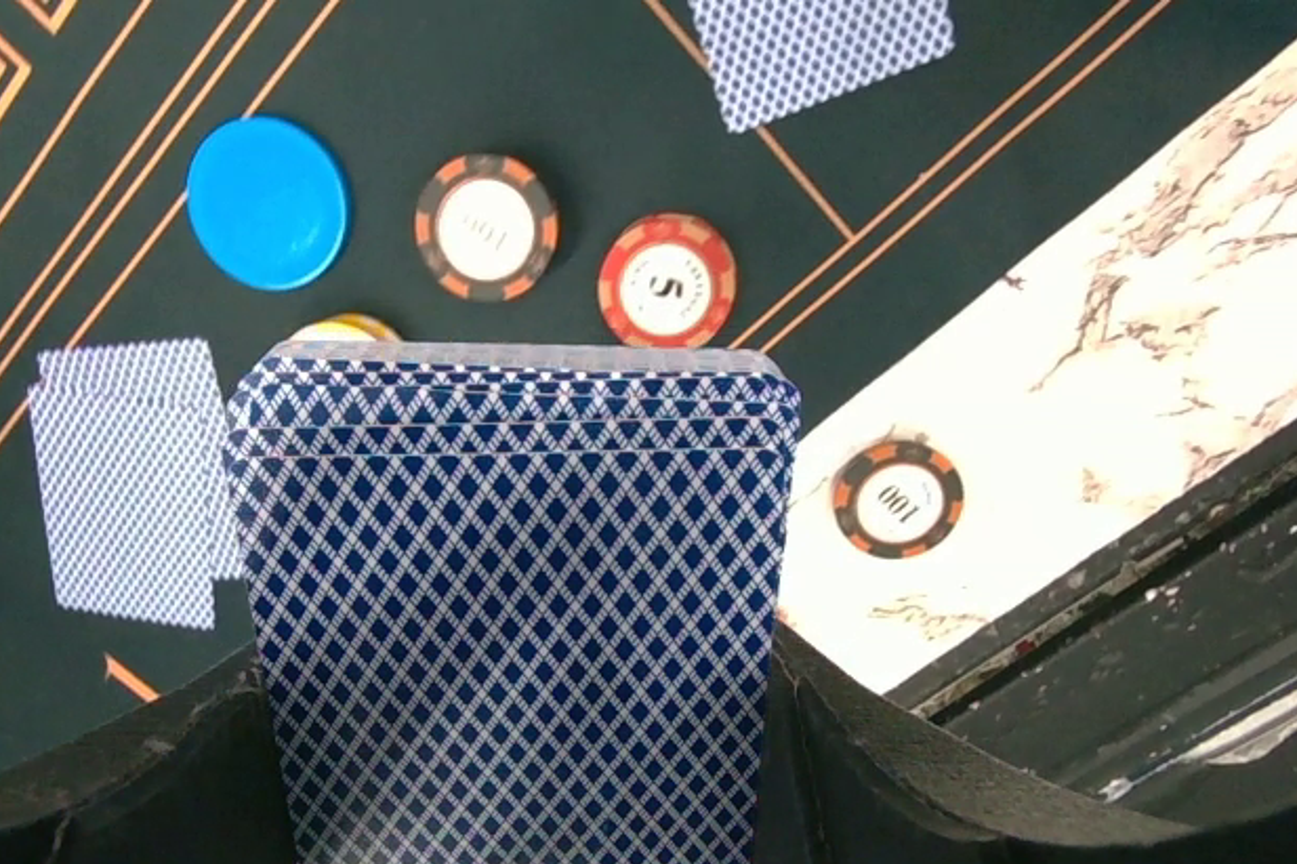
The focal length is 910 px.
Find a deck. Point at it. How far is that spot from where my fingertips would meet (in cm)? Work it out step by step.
Where the fingertips would meet: pixel (534, 630), depth ≈ 14.9 cm
Deck: pixel (516, 610), depth ≈ 10.8 cm
Ahead = object depth − fingertip depth = 10.8 − 14.9 = -4.1 cm
Right of the fingertips ≈ 0.0 cm
Down from the fingertips ≈ -0.7 cm
Distance = √(ahead² + right² + down²) = √((-4.1)² + 0.0² + (-0.7)²) = 4.2 cm
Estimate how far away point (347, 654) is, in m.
0.111
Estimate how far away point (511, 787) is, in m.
0.118
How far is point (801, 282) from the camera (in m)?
0.273
